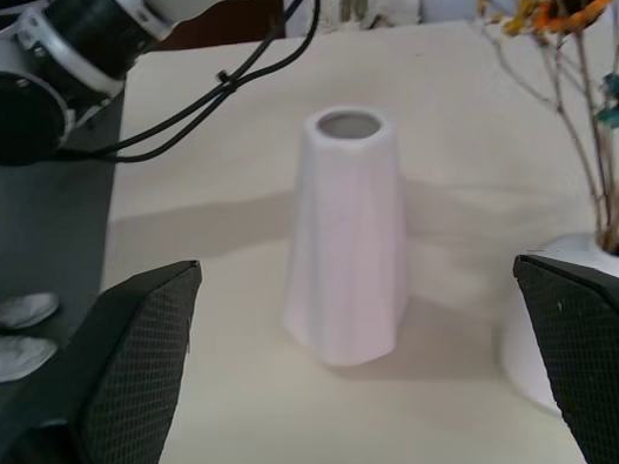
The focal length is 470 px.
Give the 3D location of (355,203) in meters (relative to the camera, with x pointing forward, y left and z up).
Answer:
(0.205, -0.020, 0.013)

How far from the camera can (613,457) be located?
0.068 metres

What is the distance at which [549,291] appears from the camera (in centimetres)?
9.0

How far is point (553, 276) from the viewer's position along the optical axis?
0.088m

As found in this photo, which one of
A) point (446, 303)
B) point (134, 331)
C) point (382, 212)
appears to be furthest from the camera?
point (446, 303)

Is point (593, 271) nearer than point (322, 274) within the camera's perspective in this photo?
Yes

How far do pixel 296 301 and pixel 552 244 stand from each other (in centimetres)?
13.8

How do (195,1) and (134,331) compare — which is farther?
(195,1)

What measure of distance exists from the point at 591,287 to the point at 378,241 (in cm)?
14.0

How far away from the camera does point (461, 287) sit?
1.091 ft

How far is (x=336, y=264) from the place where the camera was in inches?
8.86

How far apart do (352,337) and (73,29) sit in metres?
0.234

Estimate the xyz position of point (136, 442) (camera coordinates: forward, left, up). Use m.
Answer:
(0.068, 0.026, -0.031)

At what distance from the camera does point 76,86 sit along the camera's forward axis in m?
0.275

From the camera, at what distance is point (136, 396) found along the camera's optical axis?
0.068 m

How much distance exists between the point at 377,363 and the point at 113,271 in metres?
0.221

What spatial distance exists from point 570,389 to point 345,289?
0.153 metres

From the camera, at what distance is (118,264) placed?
37.6 centimetres

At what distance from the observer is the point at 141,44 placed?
277 mm

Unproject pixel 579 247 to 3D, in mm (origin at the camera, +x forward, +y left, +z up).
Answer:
(213, -128, -7)

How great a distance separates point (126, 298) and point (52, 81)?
249mm

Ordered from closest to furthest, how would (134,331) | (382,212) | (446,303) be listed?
(134,331)
(382,212)
(446,303)

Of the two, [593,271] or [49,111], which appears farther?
[49,111]
